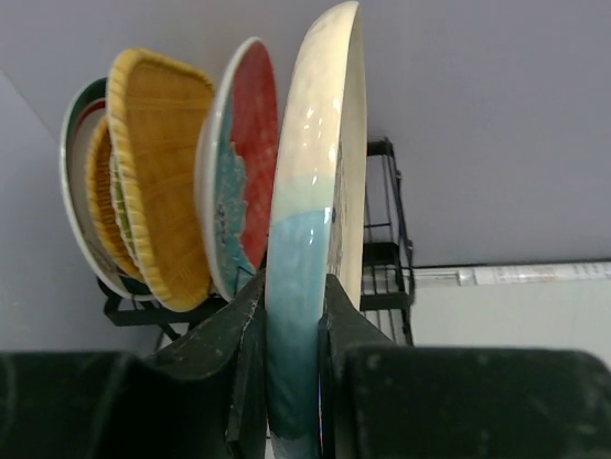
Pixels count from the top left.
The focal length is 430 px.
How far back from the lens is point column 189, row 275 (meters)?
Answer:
0.337 m.
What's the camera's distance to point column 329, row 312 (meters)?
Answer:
0.103 m.
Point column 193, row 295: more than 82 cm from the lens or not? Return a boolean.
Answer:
False
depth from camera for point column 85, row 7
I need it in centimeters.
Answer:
37.3 cm.
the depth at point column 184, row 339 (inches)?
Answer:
3.5 in.
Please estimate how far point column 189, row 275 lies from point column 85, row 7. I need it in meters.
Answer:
0.250 m.
